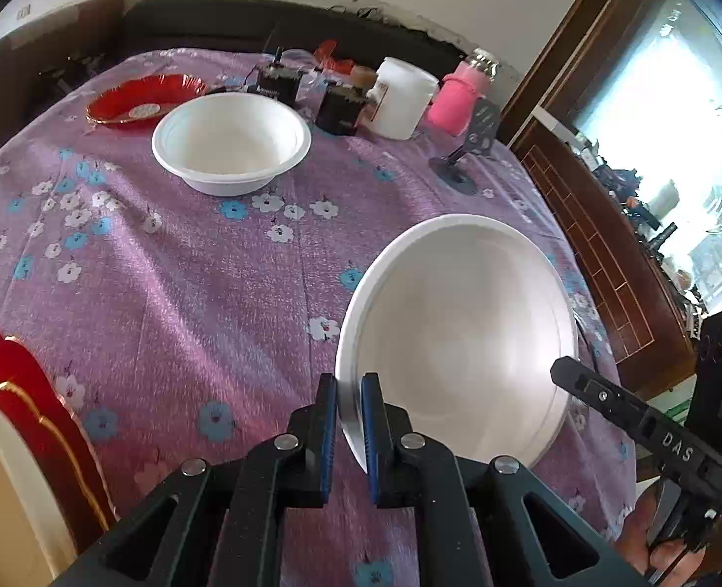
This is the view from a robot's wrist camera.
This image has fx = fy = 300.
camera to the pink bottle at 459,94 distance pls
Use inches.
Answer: That's 16.8 in.
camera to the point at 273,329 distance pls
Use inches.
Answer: That's 7.0 in.
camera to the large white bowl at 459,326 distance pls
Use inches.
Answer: That's 6.6 in.
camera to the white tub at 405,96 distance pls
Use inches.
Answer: That's 13.1 in.
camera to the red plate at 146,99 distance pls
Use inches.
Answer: That's 10.2 in.
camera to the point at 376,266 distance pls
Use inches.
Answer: That's 4.9 in.
